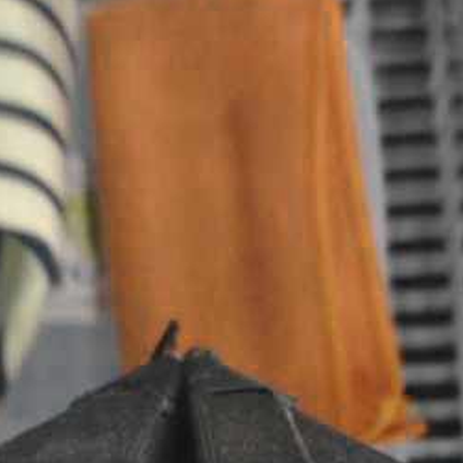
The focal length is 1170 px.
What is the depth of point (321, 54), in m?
0.356
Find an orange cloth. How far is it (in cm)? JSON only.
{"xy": [229, 170], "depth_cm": 35.8}
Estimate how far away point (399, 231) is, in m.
0.466
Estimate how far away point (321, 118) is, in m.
0.352
